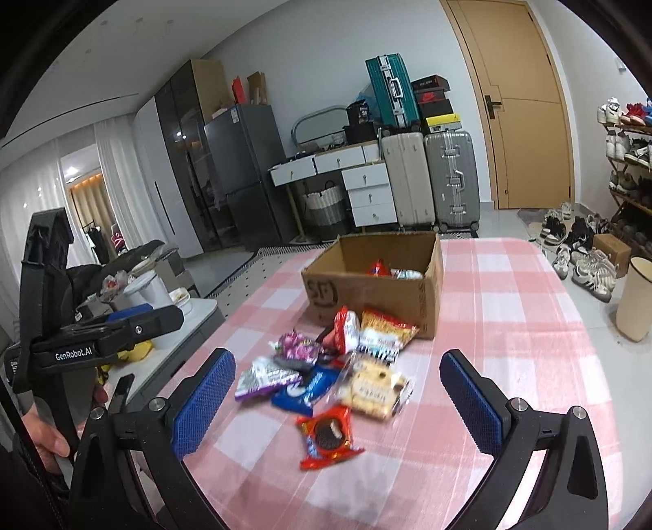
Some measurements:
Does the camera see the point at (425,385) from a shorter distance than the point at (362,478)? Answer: no
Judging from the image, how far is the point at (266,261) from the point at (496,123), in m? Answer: 2.37
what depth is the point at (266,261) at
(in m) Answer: 2.11
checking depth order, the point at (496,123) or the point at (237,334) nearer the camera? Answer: point at (237,334)
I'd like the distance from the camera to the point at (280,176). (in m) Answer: 1.92
